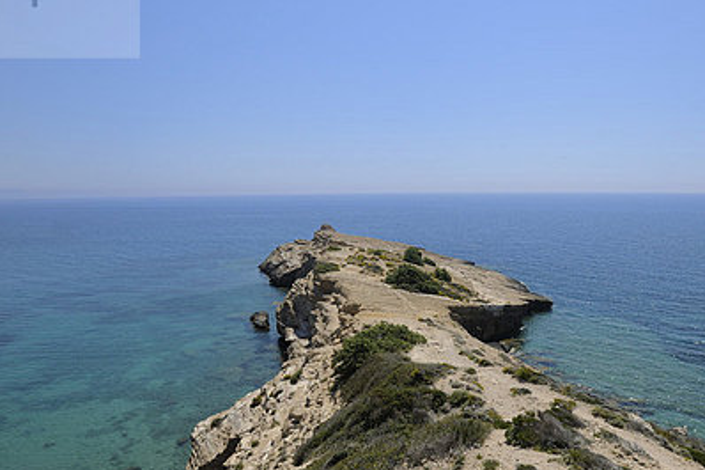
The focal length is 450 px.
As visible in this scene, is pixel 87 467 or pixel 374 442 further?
pixel 87 467

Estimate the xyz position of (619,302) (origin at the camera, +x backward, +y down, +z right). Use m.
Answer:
(-63.51, 10.33, 40.34)

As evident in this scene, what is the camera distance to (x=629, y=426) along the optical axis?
21324 millimetres

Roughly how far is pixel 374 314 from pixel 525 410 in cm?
2049

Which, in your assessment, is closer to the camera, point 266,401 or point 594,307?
point 266,401

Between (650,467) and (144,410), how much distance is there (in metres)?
37.9

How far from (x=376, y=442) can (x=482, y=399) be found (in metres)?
6.14

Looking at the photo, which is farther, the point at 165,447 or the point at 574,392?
the point at 165,447

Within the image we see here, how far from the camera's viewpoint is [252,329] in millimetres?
60712

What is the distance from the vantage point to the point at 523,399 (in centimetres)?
2279

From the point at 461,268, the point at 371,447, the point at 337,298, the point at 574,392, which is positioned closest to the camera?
the point at 371,447

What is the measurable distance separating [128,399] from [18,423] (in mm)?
7568

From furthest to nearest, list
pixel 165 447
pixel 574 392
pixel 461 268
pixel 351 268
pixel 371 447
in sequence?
pixel 461 268
pixel 351 268
pixel 165 447
pixel 574 392
pixel 371 447

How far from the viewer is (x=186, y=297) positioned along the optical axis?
8032 cm

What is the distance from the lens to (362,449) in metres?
19.1

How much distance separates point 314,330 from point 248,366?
8.69 metres

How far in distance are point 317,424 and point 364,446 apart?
6.25 metres

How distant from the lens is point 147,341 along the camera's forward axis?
188 feet

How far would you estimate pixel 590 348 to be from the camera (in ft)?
153

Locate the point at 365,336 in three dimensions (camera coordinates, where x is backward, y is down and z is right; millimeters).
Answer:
(-31732, 7352, 1086)

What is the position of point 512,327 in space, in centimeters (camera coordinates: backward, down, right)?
(-5471, 1192, 2052)

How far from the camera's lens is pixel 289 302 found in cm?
5868

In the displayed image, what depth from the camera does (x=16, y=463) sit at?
32.5 metres
